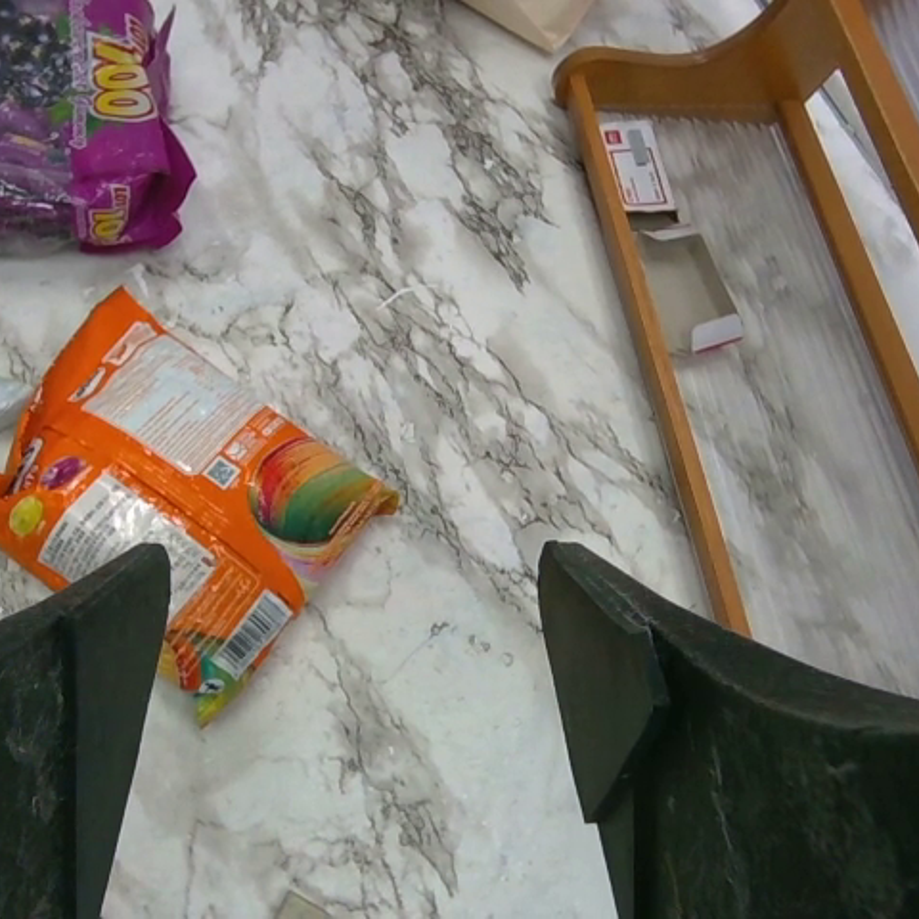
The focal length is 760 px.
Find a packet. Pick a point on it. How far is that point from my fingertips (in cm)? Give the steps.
Where the fingertips would meet: at (353, 555), depth ≈ 14.9 cm
Packet: at (140, 445), depth ≈ 31.4 cm
Ahead = object depth − fingertip depth = 31.4 − 14.9 = 16.5 cm
Right of the fingertips ≈ -9.6 cm
Down from the fingertips ≈ -2.6 cm
Distance = √(ahead² + right² + down²) = √(16.5² + (-9.6)² + (-2.6)²) = 19.3 cm
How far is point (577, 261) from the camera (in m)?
0.451
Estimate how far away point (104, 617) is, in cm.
11.2
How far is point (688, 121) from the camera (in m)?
0.519
